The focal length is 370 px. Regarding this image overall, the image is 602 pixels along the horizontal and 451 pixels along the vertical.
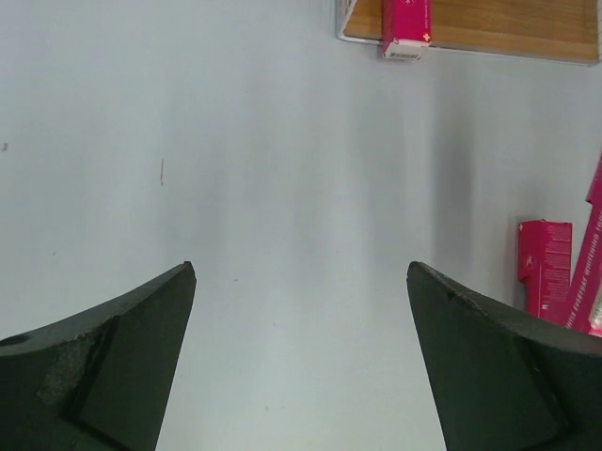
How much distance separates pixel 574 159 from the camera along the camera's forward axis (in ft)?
1.302

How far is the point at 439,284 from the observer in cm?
11.6

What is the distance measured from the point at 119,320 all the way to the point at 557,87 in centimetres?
48.3

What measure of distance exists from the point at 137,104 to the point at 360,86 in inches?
8.59

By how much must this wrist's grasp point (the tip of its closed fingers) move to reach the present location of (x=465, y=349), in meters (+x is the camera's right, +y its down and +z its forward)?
(0.045, 0.015, -0.052)

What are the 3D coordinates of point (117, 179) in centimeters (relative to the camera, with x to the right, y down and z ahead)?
(-17.3, -4.5, 33.7)

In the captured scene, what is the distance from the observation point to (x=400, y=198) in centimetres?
37.0

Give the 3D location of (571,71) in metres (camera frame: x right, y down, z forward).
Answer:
(0.297, -0.174, 0.404)

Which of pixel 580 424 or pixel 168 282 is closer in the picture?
pixel 580 424

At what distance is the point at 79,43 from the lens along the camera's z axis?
1.124 ft

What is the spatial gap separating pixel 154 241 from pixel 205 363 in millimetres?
121

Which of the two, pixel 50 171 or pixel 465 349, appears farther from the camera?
pixel 50 171

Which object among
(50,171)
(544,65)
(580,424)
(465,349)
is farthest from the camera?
(544,65)

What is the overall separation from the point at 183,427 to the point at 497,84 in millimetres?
465

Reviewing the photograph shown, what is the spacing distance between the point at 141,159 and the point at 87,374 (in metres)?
0.301

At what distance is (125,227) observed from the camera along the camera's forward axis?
335mm

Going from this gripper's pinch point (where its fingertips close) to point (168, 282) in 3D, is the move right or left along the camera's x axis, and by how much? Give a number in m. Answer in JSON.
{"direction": "left", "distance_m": 0.043}

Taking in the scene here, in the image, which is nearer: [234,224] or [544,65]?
[234,224]

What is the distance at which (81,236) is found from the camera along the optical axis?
33.0 cm

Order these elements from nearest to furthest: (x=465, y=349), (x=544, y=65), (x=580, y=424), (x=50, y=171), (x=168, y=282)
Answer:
(x=580, y=424)
(x=465, y=349)
(x=168, y=282)
(x=50, y=171)
(x=544, y=65)

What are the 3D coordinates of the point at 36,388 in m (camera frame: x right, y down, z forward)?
(-0.046, 0.027, 0.062)

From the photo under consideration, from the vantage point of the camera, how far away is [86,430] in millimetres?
76

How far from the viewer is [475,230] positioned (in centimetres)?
37.7

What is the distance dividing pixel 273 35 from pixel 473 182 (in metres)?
0.254

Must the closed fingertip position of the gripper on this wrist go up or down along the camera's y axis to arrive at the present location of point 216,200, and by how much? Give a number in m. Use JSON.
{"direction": "up", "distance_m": 0.044}

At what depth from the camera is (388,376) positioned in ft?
1.169

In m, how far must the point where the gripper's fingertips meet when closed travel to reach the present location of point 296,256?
0.204
